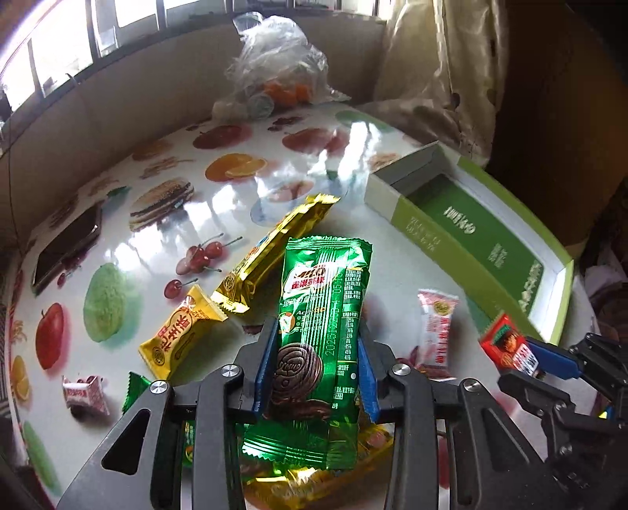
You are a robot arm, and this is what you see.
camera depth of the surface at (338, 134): 32 cm
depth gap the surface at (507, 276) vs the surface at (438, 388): 12 cm
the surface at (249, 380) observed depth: 7 cm
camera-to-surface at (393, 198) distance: 20 cm
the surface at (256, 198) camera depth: 24 cm
